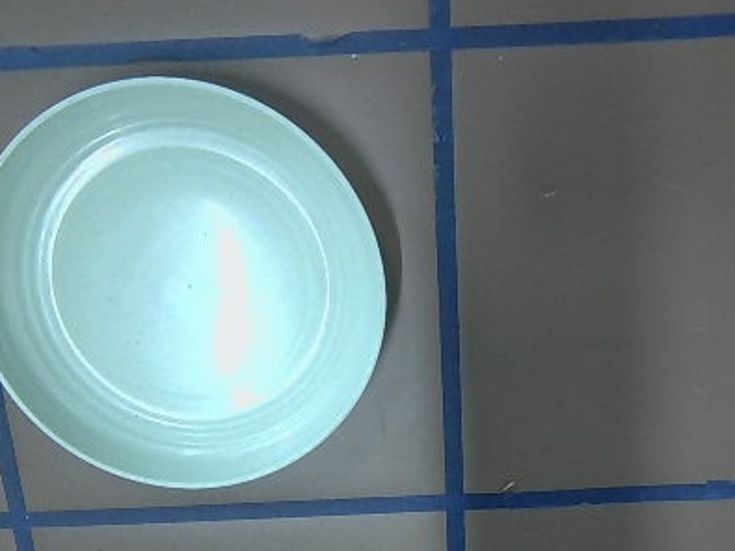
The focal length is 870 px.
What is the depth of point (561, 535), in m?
0.482
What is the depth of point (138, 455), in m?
0.448
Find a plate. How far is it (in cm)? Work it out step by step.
Pixel: (173, 268)
Edge pixels: (23, 131), (327, 435)
Size in the image = sqrt((327 - 23)^2 + (435 - 131)^2) = 430 px
Actual size ≈ 19.8 cm
Distance = focal length * actual size / size in the image = 870 * 19.8 / 430 = 40.1 cm
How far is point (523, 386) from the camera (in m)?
0.455
